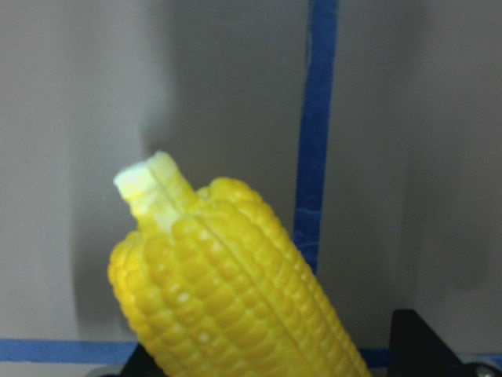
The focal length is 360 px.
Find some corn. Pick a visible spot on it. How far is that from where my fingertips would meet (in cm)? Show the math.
Where the fingertips would meet: pixel (281, 320), depth ≈ 16.0 cm
Corn: pixel (220, 298), depth ≈ 9.2 cm
Ahead = object depth - fingertip depth = 9.2 - 16.0 = -6.8 cm
Right of the fingertips ≈ -2.1 cm
Down from the fingertips ≈ -3.0 cm
Total distance = √(ahead² + right² + down²) = √((-6.8)² + (-2.1)² + (-3.0)²) = 7.7 cm
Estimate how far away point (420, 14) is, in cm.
12.3
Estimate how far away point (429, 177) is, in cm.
13.4
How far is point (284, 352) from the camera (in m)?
0.097
